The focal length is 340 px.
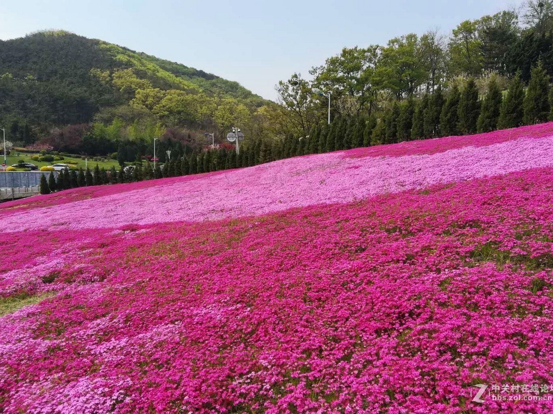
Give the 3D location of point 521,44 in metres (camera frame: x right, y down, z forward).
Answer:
(34.39, -22.87, 46.54)

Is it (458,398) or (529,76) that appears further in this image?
(529,76)

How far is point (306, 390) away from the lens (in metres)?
3.23

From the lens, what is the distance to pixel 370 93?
54930mm

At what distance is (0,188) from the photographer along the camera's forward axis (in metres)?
52.9

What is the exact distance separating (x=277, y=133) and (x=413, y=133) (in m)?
33.8

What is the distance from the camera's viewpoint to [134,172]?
43.5 metres

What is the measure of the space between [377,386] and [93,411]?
9.35 feet

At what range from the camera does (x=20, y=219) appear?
1914 cm

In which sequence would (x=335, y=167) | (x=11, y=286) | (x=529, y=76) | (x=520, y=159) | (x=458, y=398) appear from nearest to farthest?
(x=458, y=398) → (x=11, y=286) → (x=520, y=159) → (x=335, y=167) → (x=529, y=76)

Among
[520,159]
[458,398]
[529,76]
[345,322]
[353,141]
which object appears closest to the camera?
[458,398]

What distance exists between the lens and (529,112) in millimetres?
17722

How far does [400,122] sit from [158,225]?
1857 cm

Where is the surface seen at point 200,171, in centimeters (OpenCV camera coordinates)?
(-879, -419, 3911)

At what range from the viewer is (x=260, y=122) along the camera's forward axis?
201 ft

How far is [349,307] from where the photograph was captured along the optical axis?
4.46 metres

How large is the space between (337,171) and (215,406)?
42.6 ft

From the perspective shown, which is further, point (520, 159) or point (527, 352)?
point (520, 159)

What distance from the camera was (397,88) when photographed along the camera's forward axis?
5481 cm

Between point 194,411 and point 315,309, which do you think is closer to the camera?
point 194,411

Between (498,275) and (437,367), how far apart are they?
1973 mm

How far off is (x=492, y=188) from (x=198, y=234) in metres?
7.75

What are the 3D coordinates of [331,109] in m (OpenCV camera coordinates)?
(8.37, -14.72, 50.43)
